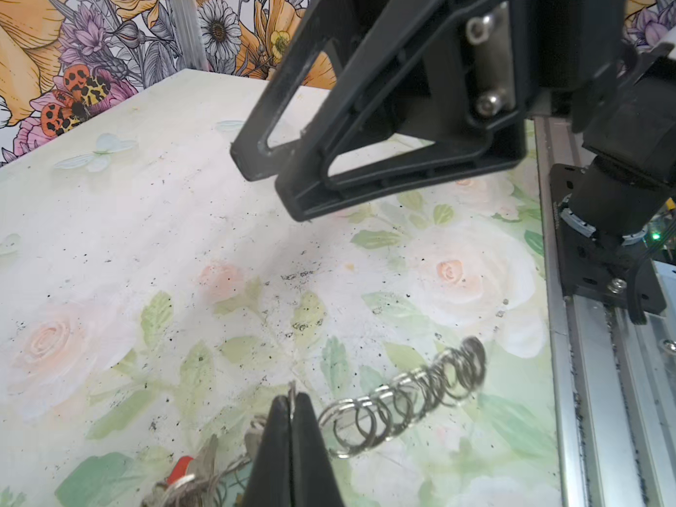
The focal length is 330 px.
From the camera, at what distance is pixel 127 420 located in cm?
22.7

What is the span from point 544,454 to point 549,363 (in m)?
0.067

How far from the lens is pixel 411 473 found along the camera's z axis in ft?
0.743

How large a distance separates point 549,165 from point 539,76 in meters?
0.415

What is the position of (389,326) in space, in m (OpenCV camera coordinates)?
(0.041, 0.057, 0.294)

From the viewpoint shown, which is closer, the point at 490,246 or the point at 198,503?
the point at 198,503

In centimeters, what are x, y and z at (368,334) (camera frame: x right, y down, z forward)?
(2.3, 6.2, 28.7)

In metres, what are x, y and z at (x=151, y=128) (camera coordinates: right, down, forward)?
(-0.318, -0.198, 0.507)

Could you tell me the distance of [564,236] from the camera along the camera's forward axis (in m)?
0.361

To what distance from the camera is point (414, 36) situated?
0.286 ft

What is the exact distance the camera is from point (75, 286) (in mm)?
296

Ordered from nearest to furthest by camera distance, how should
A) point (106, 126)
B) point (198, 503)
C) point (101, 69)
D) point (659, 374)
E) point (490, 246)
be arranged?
point (198, 503)
point (659, 374)
point (490, 246)
point (106, 126)
point (101, 69)

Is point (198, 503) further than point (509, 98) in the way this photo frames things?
Yes

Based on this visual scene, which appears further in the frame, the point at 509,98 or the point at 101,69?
the point at 101,69

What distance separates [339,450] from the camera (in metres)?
0.230

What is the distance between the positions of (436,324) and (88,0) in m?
0.727

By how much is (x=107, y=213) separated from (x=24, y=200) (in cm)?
13.0

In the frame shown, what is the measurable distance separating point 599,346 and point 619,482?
9.3 centimetres

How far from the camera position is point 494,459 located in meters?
0.237

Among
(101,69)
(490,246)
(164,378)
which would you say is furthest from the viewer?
(101,69)

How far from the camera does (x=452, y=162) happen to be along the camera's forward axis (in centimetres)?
10.9

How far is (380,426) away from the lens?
0.242m

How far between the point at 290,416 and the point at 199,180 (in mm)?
397
